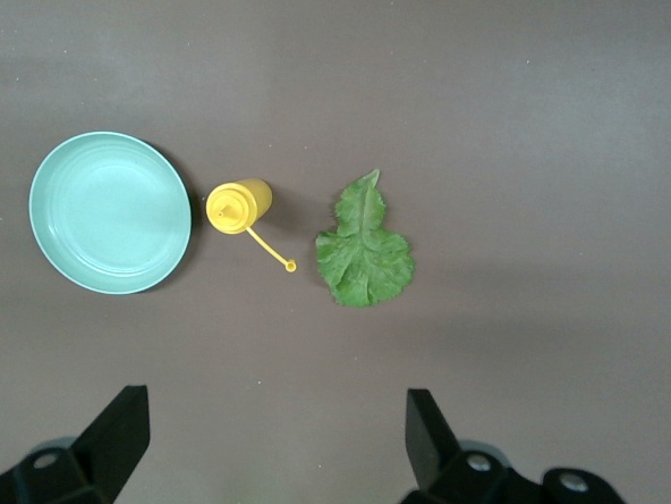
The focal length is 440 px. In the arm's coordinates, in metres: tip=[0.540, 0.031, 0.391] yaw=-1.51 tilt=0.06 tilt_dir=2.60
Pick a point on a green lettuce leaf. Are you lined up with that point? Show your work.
Green lettuce leaf: at (365, 259)
Spot straight below the gripper: (309, 234)
Gap right in the picture ≈ 0.069 m
Gap up in the picture ≈ -0.030 m
Picture right, in the arm's axes = (cos(yaw), sin(yaw)) = (cos(-1.51), sin(-1.51)) = (0.061, -0.998)
Picture up, in the arm's axes = (-sin(yaw), cos(yaw)) = (0.998, 0.061)
Move = gap right × picture right + gap up × picture up = 0.069 × (0.061, -0.998) + (-0.030) × (0.998, 0.061) = (-0.026, -0.071) m
Target = tip + move = (0.540, 0.031) + (-0.026, -0.071) = (0.514, -0.040) m
Length of the move = √((-0.026)² + (-0.071)²) = 0.076 m
Lined up (within 0.02 m)? 0.076 ≥ 0.02, so no
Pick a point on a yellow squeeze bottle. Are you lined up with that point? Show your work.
Yellow squeeze bottle: at (236, 204)
Spot straight below the gripper: (309, 234)
Gap right in the picture ≈ -0.061 m
Gap up in the picture ≈ 0.052 m
Picture right, in the arm's axes = (cos(yaw), sin(yaw)) = (cos(-1.51), sin(-1.51)) = (0.061, -0.998)
Picture up, in the arm's axes = (-sin(yaw), cos(yaw)) = (0.998, 0.061)
Move = gap right × picture right + gap up × picture up = -0.061 × (0.061, -0.998) + 0.052 × (0.998, 0.061) = (0.048, 0.064) m
Target = tip + move = (0.540, 0.031) + (0.048, 0.064) = (0.588, 0.095) m
Length of the move = √(0.048² + 0.064²) = 0.080 m
Lined up (within 0.02 m)? 0.080 ≥ 0.02, so no
